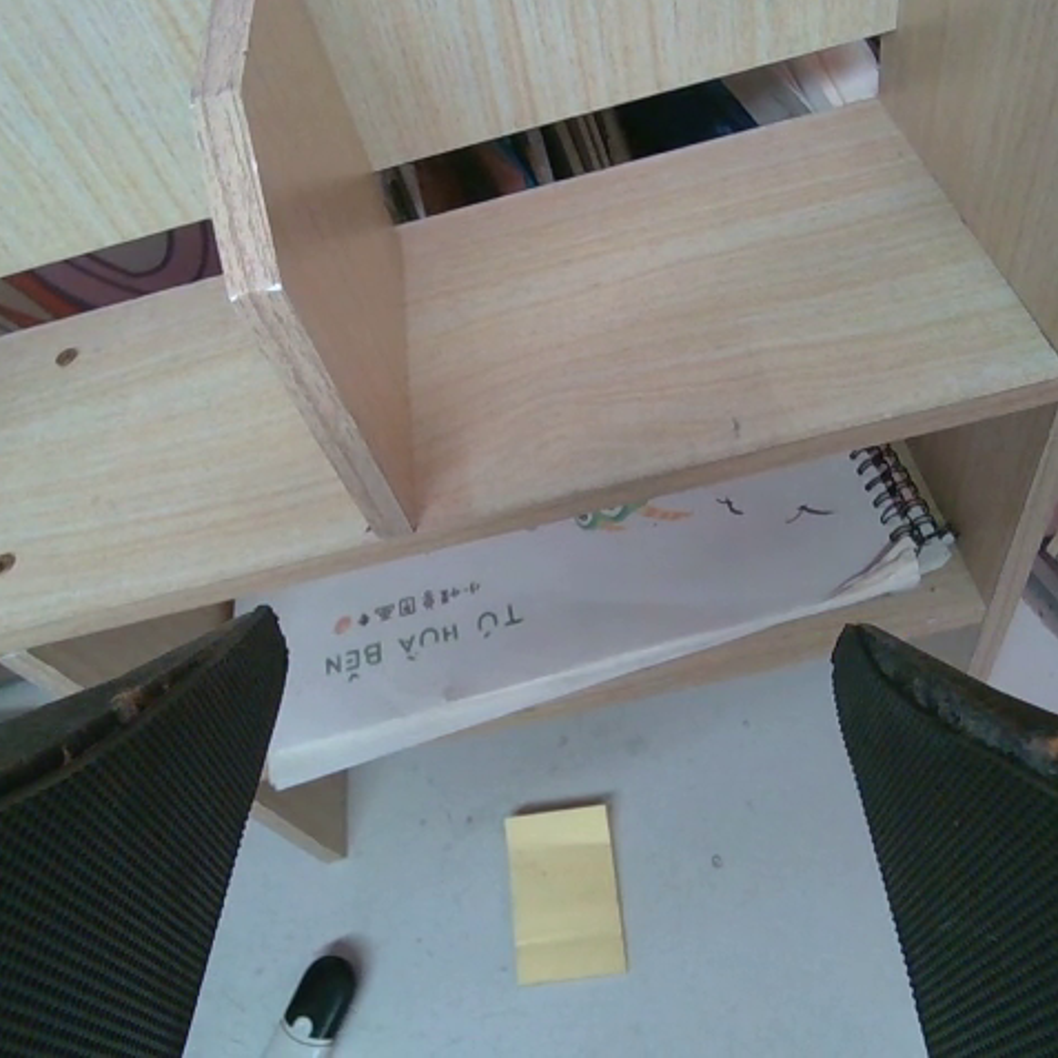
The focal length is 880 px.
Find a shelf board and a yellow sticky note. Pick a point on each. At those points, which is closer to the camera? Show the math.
Shelf board: pixel (764, 298), depth ≈ 26.9 cm
Yellow sticky note: pixel (562, 852), depth ≈ 43.3 cm
Comparison: 26.9 < 43.3
Closer: shelf board
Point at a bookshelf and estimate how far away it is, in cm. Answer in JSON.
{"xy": [912, 265], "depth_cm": 26.4}
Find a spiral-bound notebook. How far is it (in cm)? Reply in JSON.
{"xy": [415, 648], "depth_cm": 35.6}
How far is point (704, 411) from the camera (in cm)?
24.8
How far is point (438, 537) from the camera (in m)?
0.25
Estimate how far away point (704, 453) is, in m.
0.24
